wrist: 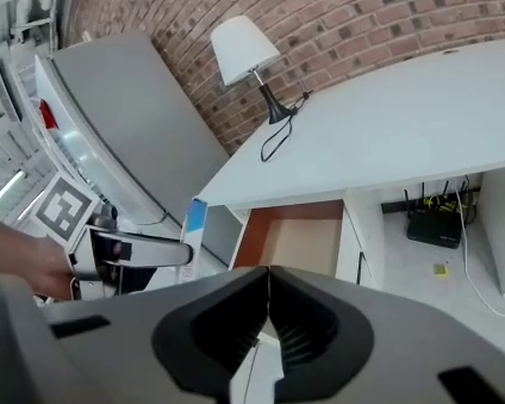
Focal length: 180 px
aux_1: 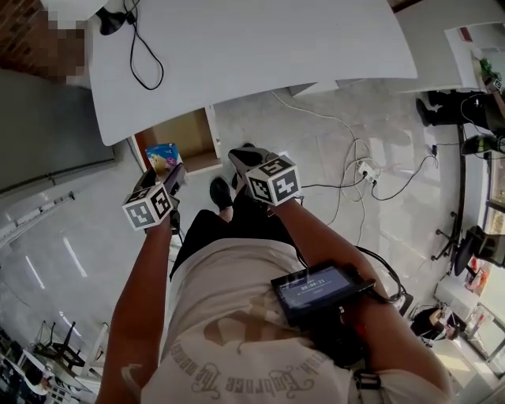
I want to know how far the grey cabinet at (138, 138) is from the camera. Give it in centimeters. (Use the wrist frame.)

67.0 centimeters

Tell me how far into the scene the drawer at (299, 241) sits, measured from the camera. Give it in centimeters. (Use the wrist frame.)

49.3 centimeters

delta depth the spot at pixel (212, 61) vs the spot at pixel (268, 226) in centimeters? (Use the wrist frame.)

12.7 centimeters

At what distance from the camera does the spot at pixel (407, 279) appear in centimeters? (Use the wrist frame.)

58.6 centimeters

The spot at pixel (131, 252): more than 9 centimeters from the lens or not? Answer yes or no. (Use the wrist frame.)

yes

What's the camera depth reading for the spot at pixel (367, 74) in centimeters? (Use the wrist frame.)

47.4 centimeters

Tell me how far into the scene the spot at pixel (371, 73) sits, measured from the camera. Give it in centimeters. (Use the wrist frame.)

46.8 centimeters

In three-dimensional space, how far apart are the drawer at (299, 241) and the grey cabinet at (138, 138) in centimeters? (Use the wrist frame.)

73.2 centimeters

